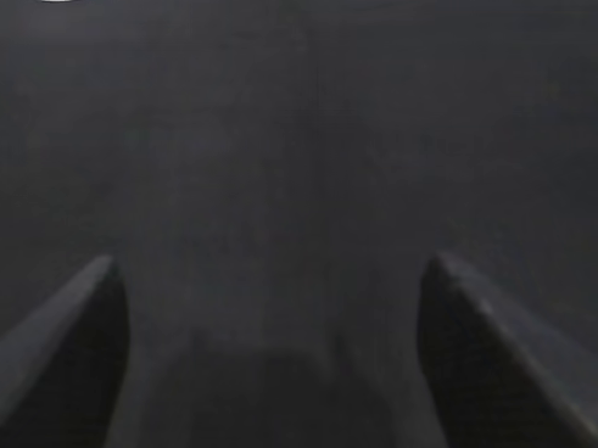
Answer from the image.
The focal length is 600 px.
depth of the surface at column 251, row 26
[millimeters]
That's 380 mm.
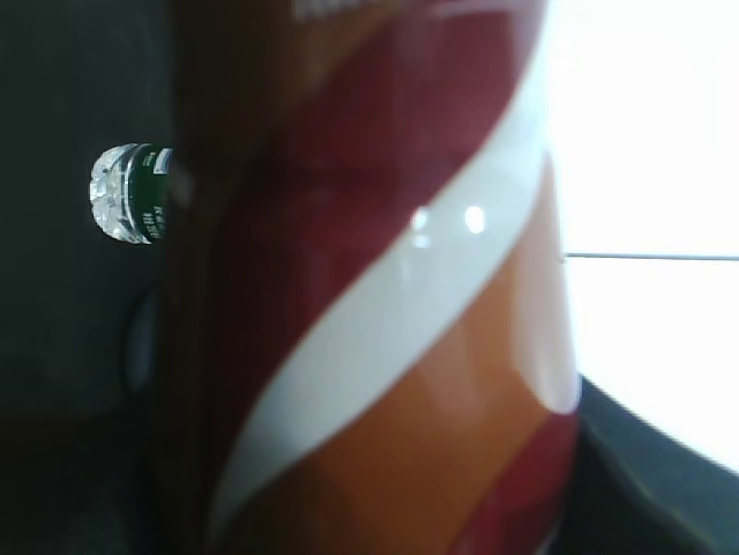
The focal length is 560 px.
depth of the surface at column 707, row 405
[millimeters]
That's 495 mm.
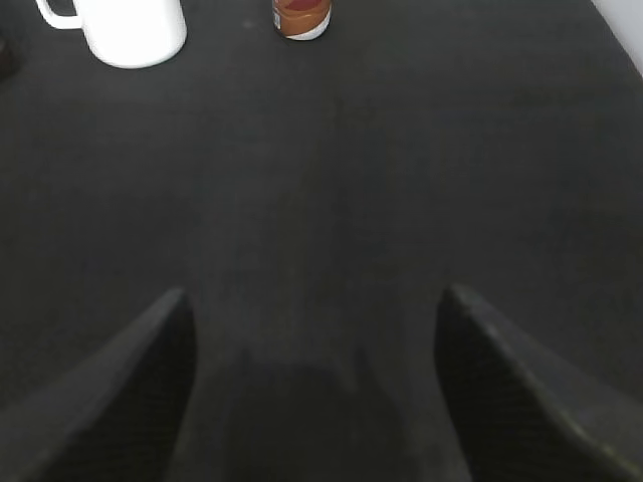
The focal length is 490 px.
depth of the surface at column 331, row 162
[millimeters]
That's 342 mm.
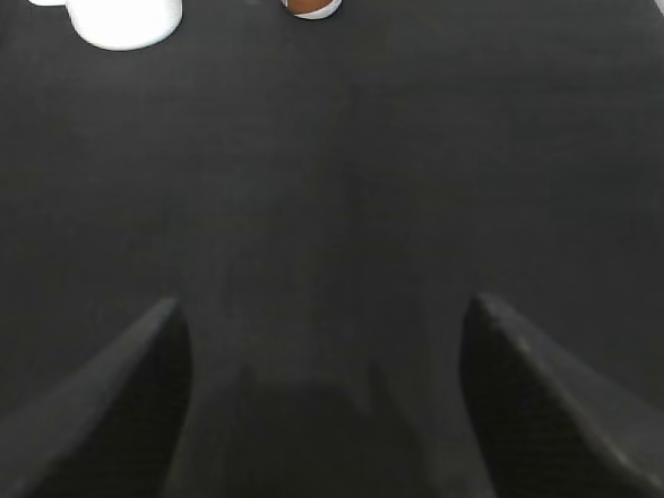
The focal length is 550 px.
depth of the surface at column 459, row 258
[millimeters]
That's 290 mm.
